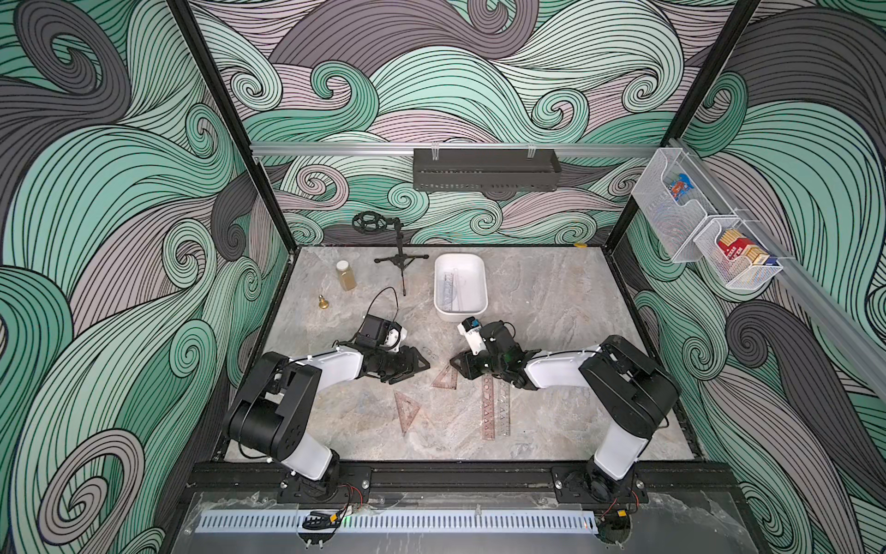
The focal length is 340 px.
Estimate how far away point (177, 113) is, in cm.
73.3
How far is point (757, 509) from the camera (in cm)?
70.9
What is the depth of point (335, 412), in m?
0.855
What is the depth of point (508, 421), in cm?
84.1
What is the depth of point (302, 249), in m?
1.233
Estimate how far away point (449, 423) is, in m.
0.842
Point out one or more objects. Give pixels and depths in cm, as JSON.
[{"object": "clear semicircle protractor", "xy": [449, 289], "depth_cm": 110.7}, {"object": "spice jar with white lid", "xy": [348, 282], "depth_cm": 108.7}, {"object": "white slotted cable duct", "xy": [583, 521], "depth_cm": 70.5}, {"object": "blue red packet", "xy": [679, 187], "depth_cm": 85.3}, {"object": "pink set square", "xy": [408, 410], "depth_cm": 85.6}, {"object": "black tripod headphone stand", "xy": [371, 223], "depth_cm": 97.0}]
